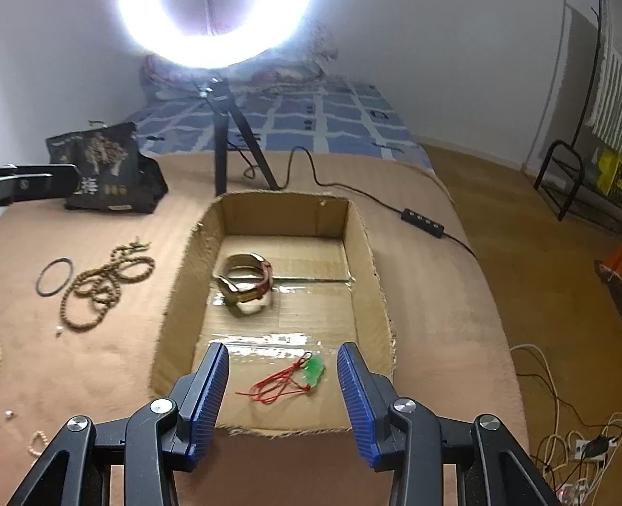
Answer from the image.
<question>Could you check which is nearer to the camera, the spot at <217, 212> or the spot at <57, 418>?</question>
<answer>spot at <57, 418></answer>
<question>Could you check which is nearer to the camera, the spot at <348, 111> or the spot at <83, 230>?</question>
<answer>spot at <83, 230></answer>
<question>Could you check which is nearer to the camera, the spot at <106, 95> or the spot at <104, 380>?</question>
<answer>spot at <104, 380></answer>
